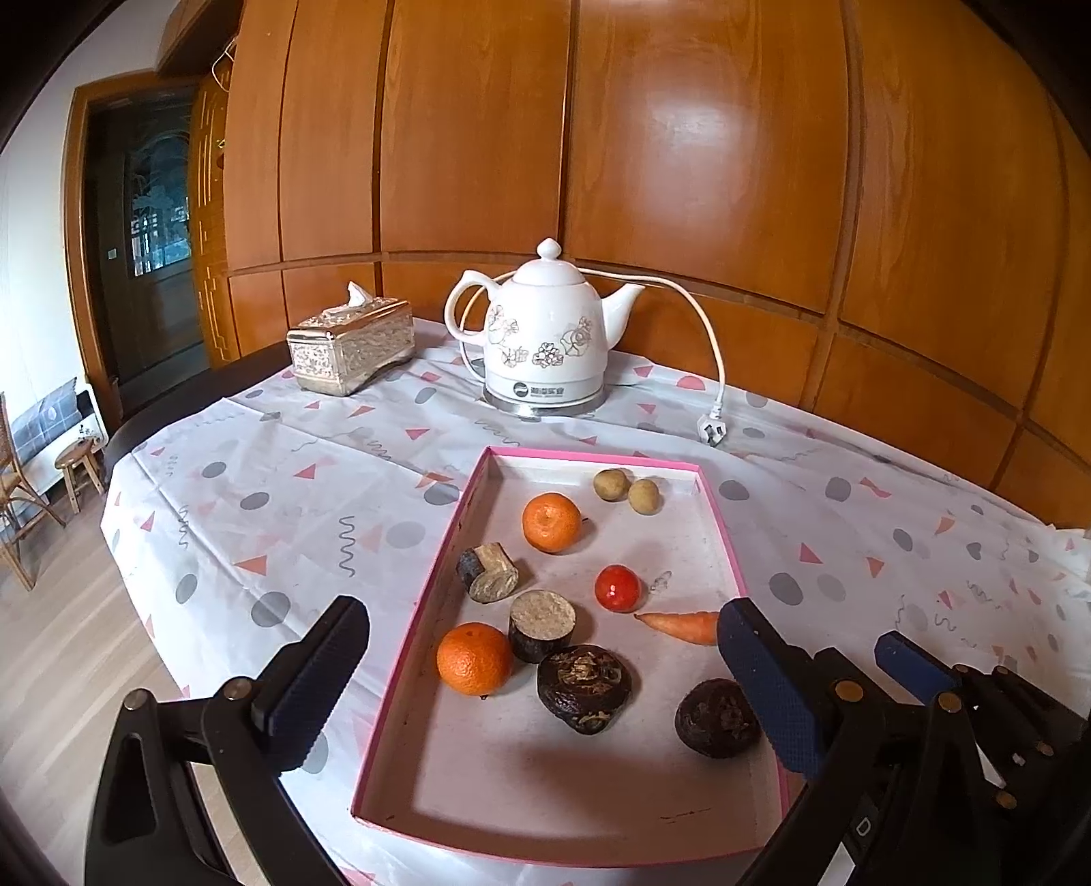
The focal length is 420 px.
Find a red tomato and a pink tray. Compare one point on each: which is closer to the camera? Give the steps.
Red tomato: pixel (615, 585), depth ≈ 24.0 cm
Pink tray: pixel (490, 776), depth ≈ 16.0 cm
Depths: 16.0 < 24.0
Closer to the camera: pink tray
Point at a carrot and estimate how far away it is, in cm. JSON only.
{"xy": [683, 625], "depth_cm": 22.3}
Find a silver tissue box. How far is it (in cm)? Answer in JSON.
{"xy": [342, 345], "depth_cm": 48.4}
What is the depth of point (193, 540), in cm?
26.8
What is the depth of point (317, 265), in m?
0.749
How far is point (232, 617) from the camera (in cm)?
21.6
